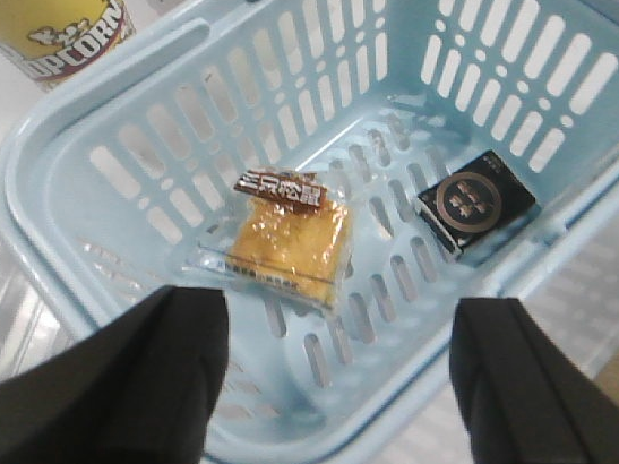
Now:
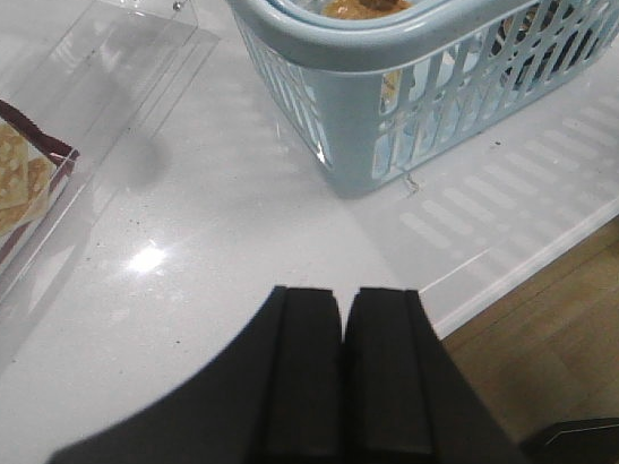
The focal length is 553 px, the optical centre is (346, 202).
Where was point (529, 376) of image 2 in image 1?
hidden
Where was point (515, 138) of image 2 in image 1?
hidden
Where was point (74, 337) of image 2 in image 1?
out of view
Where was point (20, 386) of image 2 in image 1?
out of view
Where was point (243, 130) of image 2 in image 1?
hidden
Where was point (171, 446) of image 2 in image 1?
on the gripper
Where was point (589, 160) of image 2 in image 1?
hidden
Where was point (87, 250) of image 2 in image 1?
out of view
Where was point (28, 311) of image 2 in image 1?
out of view
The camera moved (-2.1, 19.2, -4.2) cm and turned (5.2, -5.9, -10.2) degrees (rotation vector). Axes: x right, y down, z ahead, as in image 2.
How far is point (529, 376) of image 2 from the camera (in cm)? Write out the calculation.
In image 1: hidden, so can't triangulate
Depth by eye ≈ 108.3 cm
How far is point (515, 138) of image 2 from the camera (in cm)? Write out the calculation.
In image 1: hidden, so can't triangulate
Depth by eye ≈ 43.0 cm
